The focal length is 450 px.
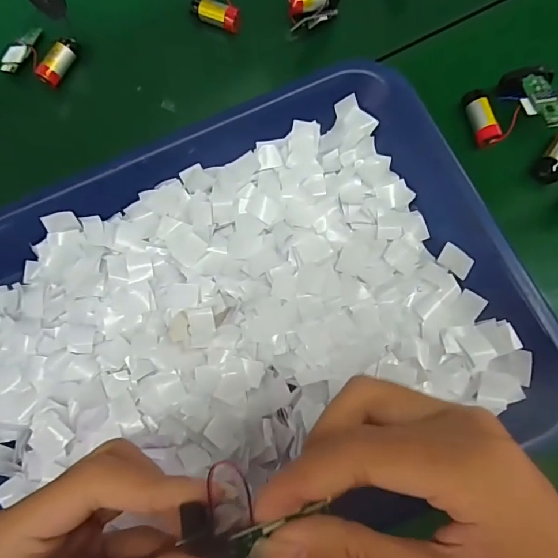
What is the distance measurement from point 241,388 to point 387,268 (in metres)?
0.113

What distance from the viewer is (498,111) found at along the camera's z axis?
11.54 inches

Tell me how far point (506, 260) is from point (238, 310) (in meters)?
0.157

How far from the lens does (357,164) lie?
11.45 inches

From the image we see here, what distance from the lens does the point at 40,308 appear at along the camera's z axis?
278mm

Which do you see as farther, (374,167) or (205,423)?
(374,167)

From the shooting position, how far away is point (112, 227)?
284 mm

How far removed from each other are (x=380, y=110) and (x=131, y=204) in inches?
6.78

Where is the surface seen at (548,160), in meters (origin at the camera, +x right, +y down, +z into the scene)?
(0.172, -0.076, 0.285)

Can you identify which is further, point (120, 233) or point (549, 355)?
point (120, 233)

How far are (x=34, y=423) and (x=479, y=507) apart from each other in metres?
0.232

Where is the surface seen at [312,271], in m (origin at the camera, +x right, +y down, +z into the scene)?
(0.020, -0.004, 0.269)

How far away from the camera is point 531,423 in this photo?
0.243 meters

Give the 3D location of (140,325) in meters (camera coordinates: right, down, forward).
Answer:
(-0.082, 0.028, 0.267)

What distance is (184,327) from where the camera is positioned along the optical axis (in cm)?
26.4

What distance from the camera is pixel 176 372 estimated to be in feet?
0.852

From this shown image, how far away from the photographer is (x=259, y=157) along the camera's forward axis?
292mm

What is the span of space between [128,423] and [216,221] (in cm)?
13.1

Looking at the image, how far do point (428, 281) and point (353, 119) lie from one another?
117mm

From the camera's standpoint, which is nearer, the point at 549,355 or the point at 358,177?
the point at 549,355

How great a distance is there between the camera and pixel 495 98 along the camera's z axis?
29.7 centimetres
